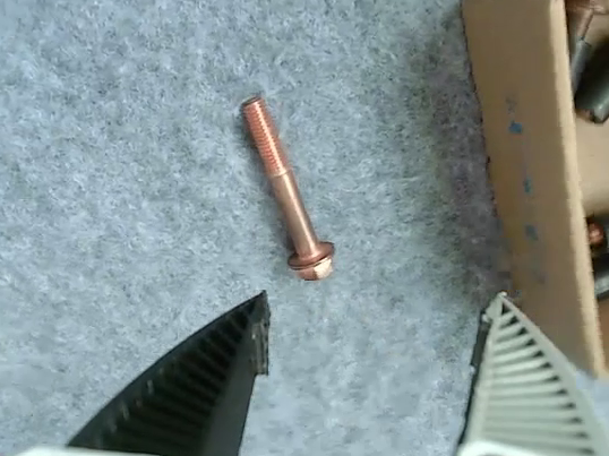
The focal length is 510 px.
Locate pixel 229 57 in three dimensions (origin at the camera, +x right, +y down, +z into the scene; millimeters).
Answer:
(-28, -63, 189)

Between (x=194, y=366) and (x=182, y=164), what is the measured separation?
0.111m

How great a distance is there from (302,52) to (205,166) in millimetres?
57

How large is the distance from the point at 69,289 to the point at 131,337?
0.033m

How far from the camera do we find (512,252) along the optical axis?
0.234m

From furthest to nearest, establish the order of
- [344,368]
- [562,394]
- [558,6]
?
[344,368] > [558,6] > [562,394]

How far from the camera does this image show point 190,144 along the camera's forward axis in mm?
196

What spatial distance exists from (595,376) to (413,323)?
0.248ft

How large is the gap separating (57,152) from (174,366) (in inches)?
4.74

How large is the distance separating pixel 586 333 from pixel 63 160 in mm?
208

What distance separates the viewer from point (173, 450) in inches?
3.24

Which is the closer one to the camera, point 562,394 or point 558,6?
point 562,394

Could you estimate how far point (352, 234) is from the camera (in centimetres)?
22.4

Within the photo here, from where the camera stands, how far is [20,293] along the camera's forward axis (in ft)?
0.664

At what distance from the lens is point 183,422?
0.292 ft

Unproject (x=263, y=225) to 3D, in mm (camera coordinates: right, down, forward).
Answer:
(-17, -1, 214)

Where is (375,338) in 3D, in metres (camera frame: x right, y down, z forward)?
(0.034, 0.053, 0.244)

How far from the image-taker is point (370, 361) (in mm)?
248

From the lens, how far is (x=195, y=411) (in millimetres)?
92

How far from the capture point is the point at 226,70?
7.48 inches

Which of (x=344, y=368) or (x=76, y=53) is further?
(x=344, y=368)

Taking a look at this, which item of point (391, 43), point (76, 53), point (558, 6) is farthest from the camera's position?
point (391, 43)

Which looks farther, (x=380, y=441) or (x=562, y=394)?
(x=380, y=441)
